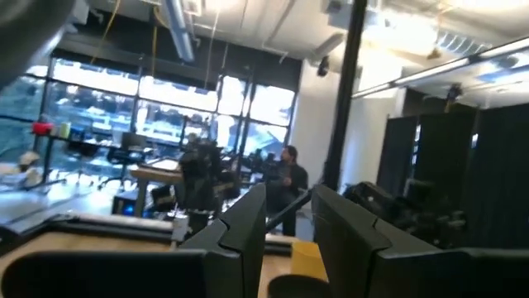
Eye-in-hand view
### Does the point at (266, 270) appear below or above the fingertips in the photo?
Below.

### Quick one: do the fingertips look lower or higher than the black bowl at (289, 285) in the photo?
Higher.

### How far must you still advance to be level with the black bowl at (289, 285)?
Approximately 28 cm.

